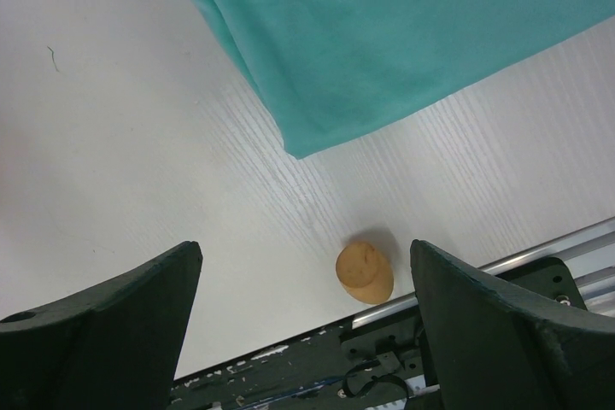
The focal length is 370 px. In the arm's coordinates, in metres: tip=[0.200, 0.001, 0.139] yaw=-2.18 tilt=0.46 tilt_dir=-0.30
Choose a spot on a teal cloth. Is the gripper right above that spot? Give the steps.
Teal cloth: pixel (347, 63)
Where the gripper would land: (332, 150)
Gap right in the picture ≈ 0.009 m
Gap up in the picture ≈ 0.061 m
Picture right, in the arm's axes = (cos(yaw), sin(yaw)) = (cos(-2.18), sin(-2.18)) = (-0.572, -0.820)
Picture up, in the arm's axes = (-sin(yaw), cos(yaw)) = (0.820, -0.572)
Move = gap right · picture right + gap up · picture up = 0.009 · (-0.572, -0.820) + 0.061 · (0.820, -0.572) = (0.045, -0.042) m
Target = tip + move = (0.200, 0.001) + (0.045, -0.042) = (0.245, -0.041) m
Length of the move = √(0.045² + (-0.042)²) = 0.062 m
Lined up (within 0.02 m)? 0.062 ≥ 0.02, so no
